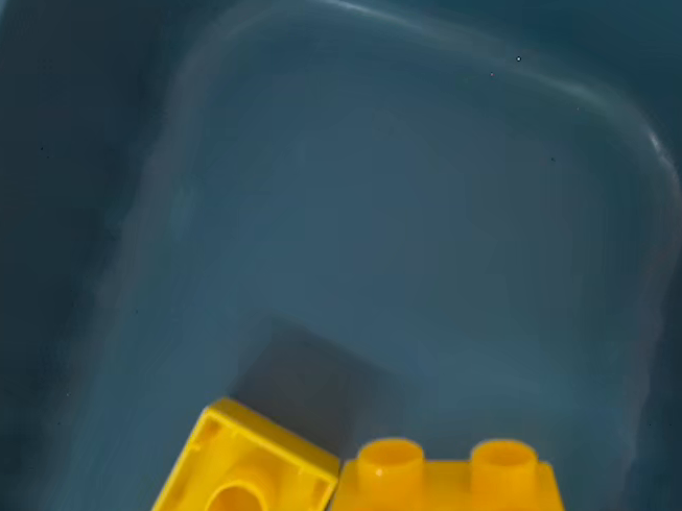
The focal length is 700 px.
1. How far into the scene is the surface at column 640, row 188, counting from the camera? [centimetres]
Approximately 17.6 centimeters
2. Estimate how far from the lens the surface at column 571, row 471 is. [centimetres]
Approximately 17.5 centimeters
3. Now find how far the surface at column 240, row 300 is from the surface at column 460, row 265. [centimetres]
Approximately 5.5 centimeters
